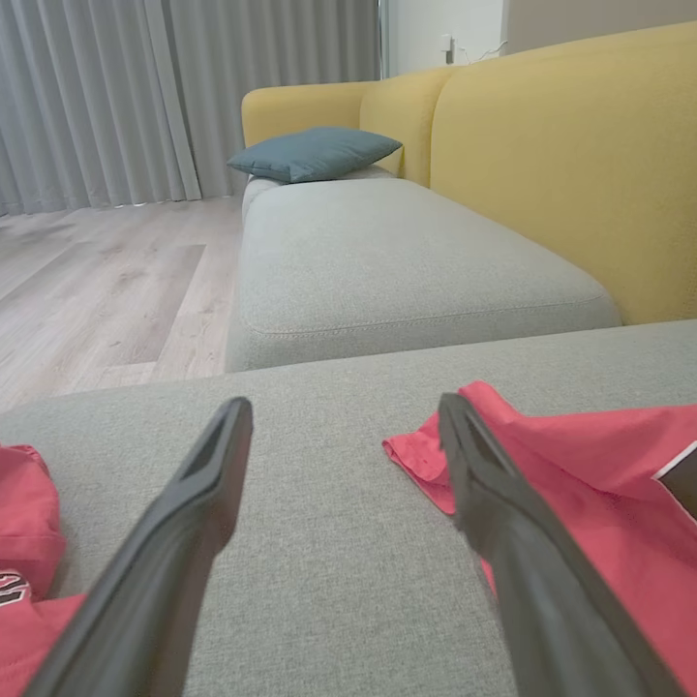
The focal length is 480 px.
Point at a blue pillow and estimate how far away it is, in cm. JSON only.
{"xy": [314, 154], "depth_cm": 161.0}
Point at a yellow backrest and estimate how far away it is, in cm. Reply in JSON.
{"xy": [672, 154], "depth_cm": 60.3}
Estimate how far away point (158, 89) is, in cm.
318.9
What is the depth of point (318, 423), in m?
0.357
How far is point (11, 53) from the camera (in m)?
2.967
